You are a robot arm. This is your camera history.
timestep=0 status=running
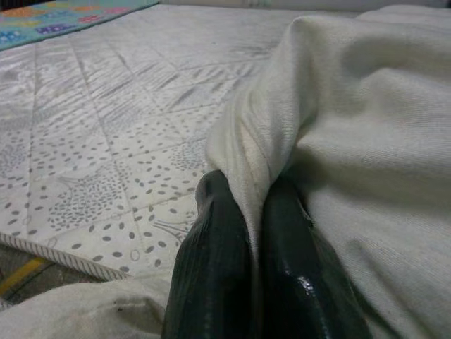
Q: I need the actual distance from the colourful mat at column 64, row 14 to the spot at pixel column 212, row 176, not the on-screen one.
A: 52 inches
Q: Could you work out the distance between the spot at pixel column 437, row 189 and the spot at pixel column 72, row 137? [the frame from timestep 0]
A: 18 inches
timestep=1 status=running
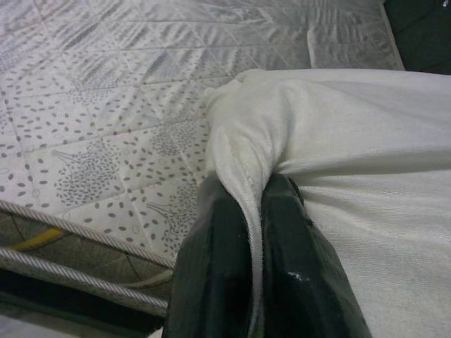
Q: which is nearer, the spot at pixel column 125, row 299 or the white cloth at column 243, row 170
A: the white cloth at column 243, row 170
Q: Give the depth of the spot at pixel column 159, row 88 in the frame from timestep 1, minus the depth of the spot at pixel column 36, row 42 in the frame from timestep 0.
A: -12 inches
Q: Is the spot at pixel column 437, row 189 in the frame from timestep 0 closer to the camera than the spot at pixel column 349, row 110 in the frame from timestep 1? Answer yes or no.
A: yes
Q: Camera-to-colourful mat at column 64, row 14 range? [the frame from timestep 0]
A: 43 inches
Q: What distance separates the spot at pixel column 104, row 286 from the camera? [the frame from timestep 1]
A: 15 inches
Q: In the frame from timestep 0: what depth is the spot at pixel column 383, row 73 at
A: 3 inches
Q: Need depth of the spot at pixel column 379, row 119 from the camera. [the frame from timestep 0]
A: 3 inches
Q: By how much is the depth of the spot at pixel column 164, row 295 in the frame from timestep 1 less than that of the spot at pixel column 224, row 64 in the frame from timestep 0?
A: 11 inches
